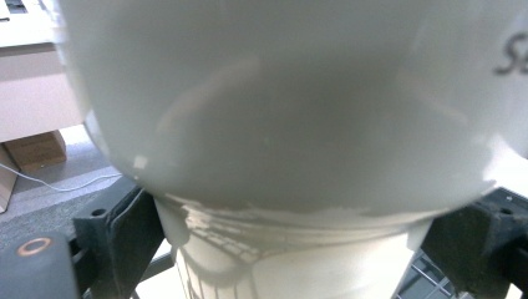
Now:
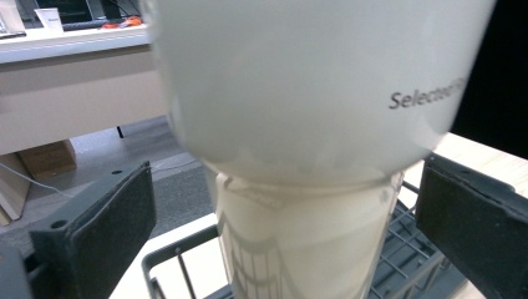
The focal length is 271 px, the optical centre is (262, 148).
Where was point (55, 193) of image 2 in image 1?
[43, 186]
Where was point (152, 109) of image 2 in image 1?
hidden
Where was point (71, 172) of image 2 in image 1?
[60, 164]
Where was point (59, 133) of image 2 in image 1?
[46, 125]
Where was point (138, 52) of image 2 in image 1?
hidden
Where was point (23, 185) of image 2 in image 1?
[9, 177]
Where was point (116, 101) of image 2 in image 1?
hidden
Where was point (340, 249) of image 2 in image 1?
out of view
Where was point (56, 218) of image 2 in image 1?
on the gripper
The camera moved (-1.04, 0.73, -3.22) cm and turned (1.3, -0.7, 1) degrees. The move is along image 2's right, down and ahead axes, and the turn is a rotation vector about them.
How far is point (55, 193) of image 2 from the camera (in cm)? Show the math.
Match in image 1: (43, 186)
Lens distortion: small
Corrected for the turn = (43, 186) rotated by (-1.3, 0.7, -1) degrees = (48, 196)
Parallax in x = 48 - 55 = -7 px, too small to triangulate
Depth ≈ 140.2 cm
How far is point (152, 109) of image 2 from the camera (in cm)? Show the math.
Match in image 1: hidden, so can't triangulate
Depth ≈ 135.7 cm
